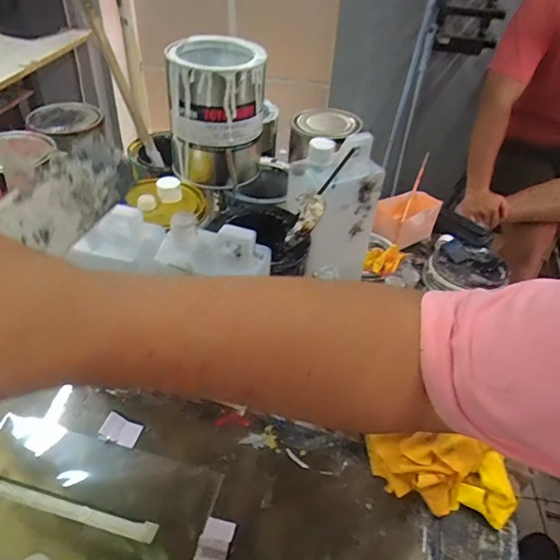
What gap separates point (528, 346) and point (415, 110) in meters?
1.774

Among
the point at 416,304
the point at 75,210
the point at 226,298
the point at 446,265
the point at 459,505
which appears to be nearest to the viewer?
the point at 226,298

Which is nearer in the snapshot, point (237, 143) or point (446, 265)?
point (237, 143)

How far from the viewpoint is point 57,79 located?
175.8 cm

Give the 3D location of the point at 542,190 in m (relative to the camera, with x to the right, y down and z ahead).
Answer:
(0.771, -0.262, 1.412)

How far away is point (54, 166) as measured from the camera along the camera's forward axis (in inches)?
9.98

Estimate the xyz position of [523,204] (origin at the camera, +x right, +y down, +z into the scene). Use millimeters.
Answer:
(719, -223, 1414)

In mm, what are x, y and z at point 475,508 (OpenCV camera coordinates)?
(190, 221, 465)

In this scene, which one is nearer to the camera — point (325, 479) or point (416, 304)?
point (416, 304)

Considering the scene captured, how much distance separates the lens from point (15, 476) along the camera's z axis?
1.520 ft

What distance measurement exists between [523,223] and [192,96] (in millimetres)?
1255

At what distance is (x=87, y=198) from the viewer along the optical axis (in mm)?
265

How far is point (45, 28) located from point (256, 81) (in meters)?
1.560

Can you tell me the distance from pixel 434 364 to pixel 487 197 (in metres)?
1.262

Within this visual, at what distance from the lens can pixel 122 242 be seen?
1.372 feet

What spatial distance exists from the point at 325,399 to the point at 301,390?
1.6cm

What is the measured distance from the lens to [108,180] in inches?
11.01

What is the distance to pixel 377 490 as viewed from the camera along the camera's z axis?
18.72 inches

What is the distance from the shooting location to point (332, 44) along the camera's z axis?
183.1 centimetres

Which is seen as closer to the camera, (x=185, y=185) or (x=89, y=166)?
(x=89, y=166)

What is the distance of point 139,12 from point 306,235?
2007 mm

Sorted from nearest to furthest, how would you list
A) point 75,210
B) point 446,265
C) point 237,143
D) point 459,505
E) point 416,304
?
point 75,210
point 416,304
point 459,505
point 237,143
point 446,265

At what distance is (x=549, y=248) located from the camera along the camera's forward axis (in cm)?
171.8
